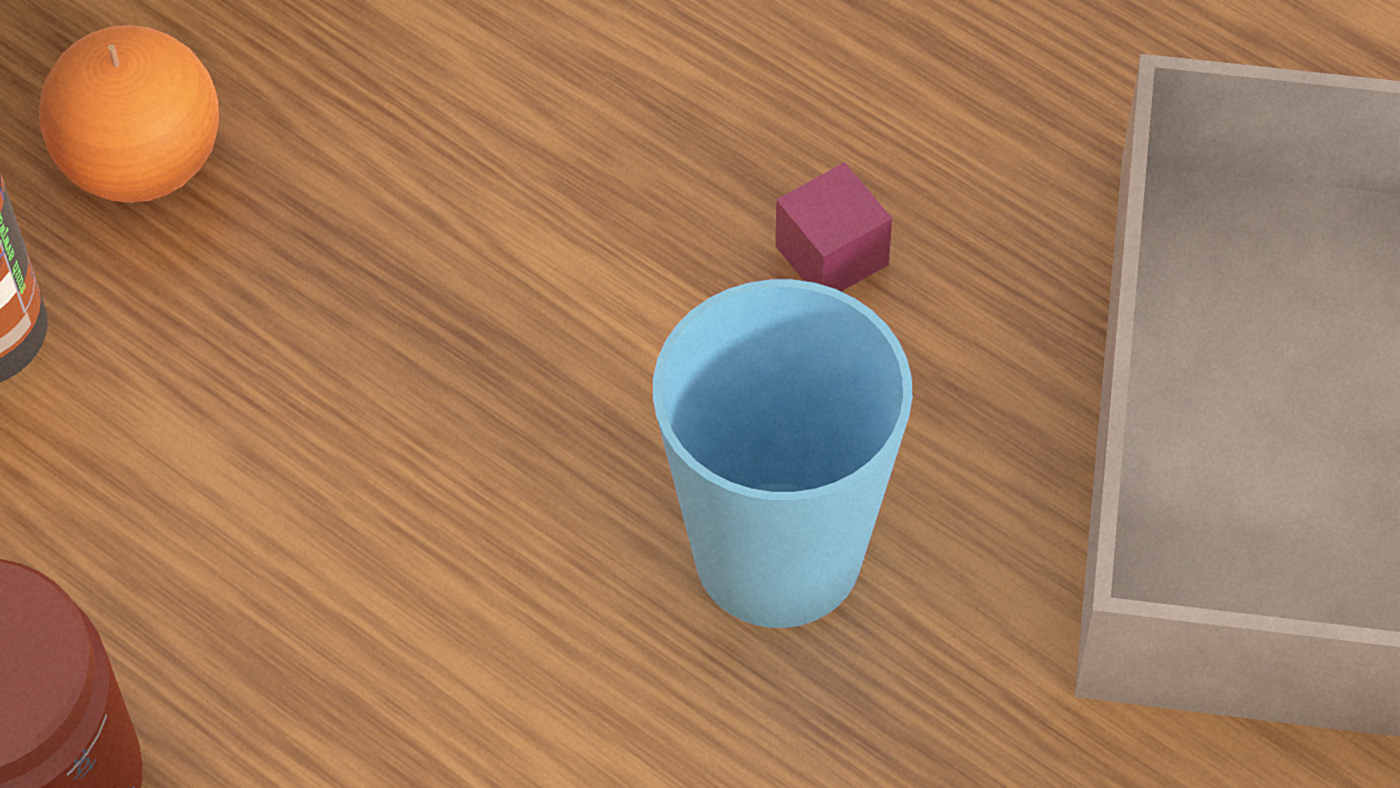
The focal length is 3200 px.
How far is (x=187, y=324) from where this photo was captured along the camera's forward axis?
3.901 ft

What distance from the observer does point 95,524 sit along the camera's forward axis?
1145 millimetres

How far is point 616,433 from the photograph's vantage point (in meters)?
1.163

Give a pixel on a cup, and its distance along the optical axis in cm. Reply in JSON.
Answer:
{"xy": [781, 427], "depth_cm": 112.1}

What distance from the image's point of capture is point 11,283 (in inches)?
44.94

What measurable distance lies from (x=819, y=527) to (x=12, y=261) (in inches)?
12.25

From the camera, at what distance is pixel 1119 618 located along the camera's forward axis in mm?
1053

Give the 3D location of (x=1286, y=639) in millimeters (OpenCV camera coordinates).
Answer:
(192, 80, 1049)

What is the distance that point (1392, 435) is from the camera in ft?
3.793

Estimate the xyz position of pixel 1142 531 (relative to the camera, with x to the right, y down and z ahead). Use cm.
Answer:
(15.7, 4.9, 113.6)

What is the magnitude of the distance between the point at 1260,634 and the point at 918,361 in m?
0.189

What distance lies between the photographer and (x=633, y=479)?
1153 mm

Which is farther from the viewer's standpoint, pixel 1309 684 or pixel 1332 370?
pixel 1332 370

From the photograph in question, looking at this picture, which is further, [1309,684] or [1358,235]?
[1358,235]

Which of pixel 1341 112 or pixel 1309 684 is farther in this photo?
pixel 1341 112

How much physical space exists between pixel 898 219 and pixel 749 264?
0.197 ft

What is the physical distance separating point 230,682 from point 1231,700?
0.345 m

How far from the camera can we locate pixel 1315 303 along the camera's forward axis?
3.891 ft
